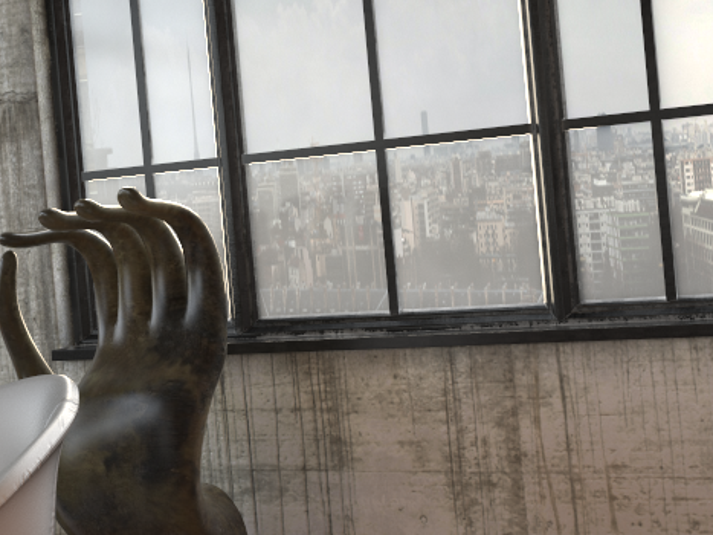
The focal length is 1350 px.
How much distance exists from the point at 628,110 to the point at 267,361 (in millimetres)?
1409

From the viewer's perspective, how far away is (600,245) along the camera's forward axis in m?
3.99

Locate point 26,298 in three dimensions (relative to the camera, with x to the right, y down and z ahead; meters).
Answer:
(-1.16, 0.11, 4.83)

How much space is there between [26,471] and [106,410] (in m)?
1.13

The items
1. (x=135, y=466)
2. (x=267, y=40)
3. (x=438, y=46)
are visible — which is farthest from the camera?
(x=267, y=40)

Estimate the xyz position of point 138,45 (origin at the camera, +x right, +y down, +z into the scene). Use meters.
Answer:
(-0.75, -0.77, 4.65)

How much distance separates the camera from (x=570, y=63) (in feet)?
13.1

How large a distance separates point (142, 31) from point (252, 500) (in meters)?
1.63

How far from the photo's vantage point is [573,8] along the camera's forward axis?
3.97 m

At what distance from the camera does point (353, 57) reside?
14.1ft

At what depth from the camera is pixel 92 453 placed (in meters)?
3.94

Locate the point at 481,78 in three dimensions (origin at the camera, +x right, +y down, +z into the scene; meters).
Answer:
(0.38, -0.58, 4.11)

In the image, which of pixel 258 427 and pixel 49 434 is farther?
pixel 258 427

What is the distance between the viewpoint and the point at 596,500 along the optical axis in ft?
13.0

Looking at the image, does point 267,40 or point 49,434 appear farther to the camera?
point 267,40

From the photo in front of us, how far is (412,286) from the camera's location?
4273 mm

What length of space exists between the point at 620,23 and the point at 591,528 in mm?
1473

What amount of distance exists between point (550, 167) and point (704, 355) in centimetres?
71

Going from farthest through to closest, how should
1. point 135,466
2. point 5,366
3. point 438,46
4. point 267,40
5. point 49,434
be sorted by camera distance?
point 5,366 → point 267,40 → point 438,46 → point 135,466 → point 49,434

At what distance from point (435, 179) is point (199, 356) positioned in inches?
36.5

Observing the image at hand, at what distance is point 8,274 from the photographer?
405 centimetres

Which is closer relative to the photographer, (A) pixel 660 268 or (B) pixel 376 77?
(A) pixel 660 268

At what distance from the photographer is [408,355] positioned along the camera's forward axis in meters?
4.18
